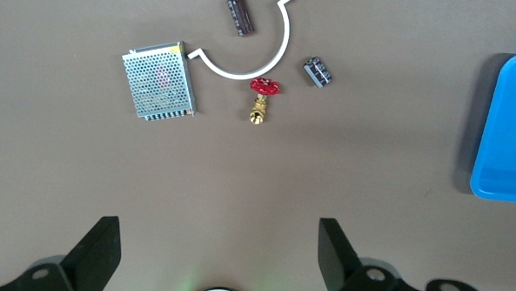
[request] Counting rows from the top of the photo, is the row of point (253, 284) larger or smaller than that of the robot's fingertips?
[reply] Larger
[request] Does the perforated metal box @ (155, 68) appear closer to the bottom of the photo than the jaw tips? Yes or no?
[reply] No
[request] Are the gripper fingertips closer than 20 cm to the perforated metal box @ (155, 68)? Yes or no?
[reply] No
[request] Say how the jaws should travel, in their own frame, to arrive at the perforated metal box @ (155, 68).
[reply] Left by 13.3 cm, then up by 9.5 cm, then forward by 41.0 cm
